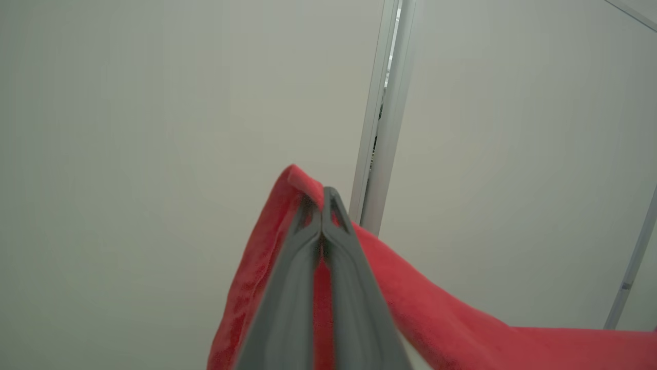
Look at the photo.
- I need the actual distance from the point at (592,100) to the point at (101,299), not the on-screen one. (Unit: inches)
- around 42.8 in
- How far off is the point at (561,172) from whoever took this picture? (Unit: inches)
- around 23.9 in
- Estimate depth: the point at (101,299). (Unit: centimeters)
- around 37.4 cm
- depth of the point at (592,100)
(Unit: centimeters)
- around 58.6 cm
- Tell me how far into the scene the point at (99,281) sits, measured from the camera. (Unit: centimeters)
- around 36.8 cm
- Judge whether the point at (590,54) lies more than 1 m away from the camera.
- nope
